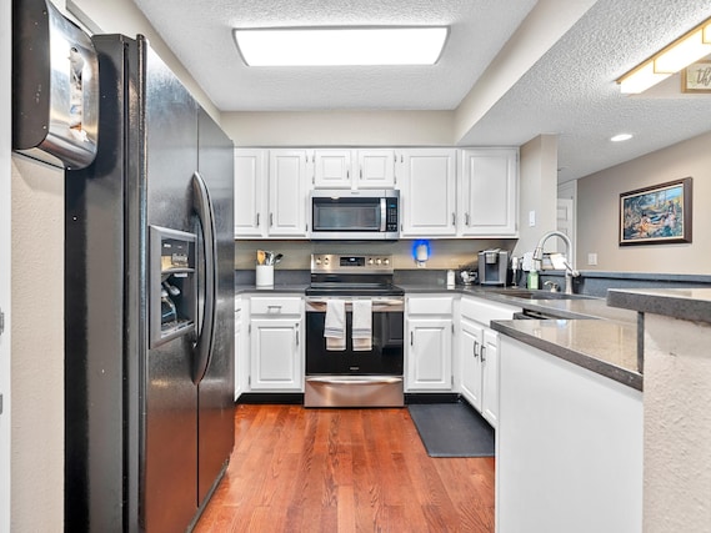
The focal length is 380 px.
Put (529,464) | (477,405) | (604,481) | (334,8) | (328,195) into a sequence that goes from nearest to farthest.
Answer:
(604,481), (529,464), (334,8), (477,405), (328,195)

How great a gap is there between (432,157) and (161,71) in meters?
2.42

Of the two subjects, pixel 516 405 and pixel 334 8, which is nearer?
pixel 516 405

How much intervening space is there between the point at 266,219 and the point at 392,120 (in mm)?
1376

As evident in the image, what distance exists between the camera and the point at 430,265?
3602 mm

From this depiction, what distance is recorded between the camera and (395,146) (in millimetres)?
3266

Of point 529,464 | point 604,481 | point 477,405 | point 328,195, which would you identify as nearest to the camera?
point 604,481

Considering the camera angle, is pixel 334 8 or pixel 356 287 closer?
pixel 334 8

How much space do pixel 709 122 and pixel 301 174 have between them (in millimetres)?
3076

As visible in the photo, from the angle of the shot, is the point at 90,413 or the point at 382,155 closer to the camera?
the point at 90,413

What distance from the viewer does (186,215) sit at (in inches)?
54.0

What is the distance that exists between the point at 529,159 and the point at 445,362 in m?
1.79

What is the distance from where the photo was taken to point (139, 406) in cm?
109

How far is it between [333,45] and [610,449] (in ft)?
7.73

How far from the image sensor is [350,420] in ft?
8.87

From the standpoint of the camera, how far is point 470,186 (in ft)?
10.7

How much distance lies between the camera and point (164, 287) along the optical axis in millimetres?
1285

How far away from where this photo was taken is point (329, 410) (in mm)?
2885

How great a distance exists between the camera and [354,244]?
11.5 feet

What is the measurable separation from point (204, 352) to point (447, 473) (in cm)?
143

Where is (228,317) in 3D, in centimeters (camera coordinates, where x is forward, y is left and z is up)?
(189, 63, -25)

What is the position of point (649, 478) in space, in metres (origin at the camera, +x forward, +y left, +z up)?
(0.56, -0.43, -0.31)

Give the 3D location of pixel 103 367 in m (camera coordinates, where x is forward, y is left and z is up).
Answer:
(1.08, 0.72, -0.29)
